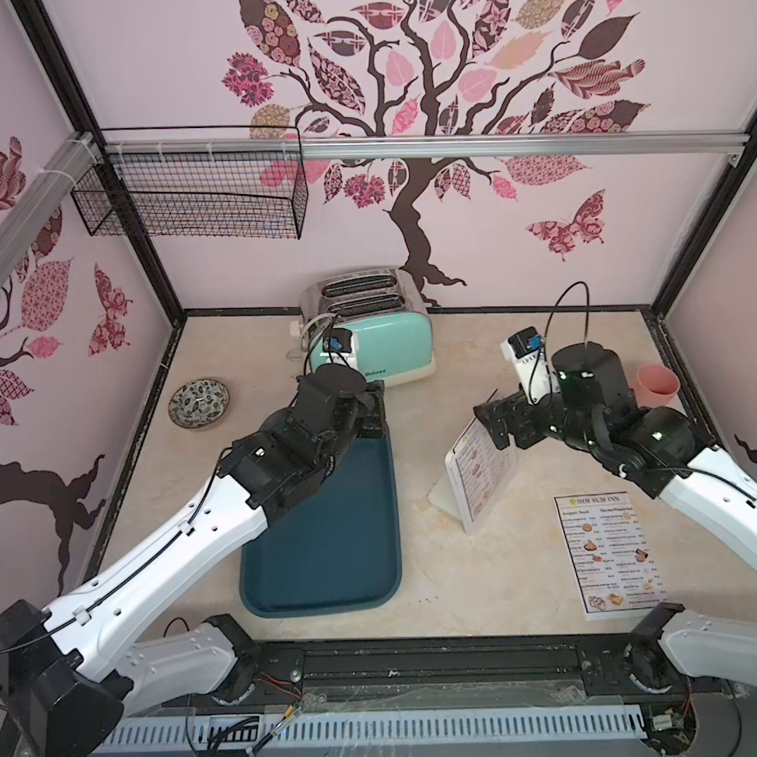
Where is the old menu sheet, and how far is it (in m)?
(616, 577), 0.846 m
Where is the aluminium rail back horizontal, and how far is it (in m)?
(279, 149), 0.924 m
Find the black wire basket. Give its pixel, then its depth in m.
(169, 178), 0.956 m
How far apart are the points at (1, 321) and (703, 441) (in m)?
0.907
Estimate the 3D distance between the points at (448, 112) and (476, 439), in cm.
58.7
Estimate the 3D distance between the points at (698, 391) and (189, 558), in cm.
110.5
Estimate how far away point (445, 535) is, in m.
0.891
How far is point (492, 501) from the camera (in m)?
0.931
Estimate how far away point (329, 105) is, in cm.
90.6
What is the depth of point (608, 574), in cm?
84.5
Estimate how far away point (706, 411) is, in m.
1.113
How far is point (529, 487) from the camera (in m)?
0.944
